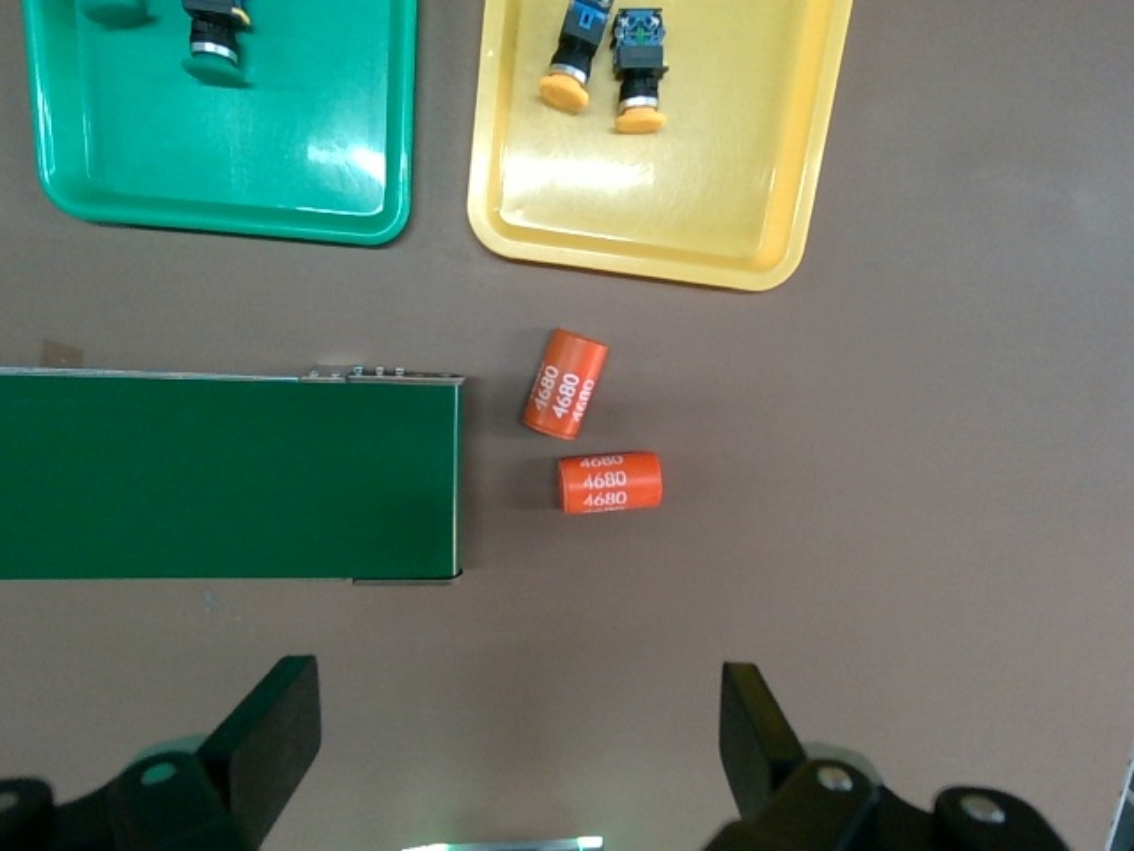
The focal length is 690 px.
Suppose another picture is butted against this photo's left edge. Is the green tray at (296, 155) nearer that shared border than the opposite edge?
yes
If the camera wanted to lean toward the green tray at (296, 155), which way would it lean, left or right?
left
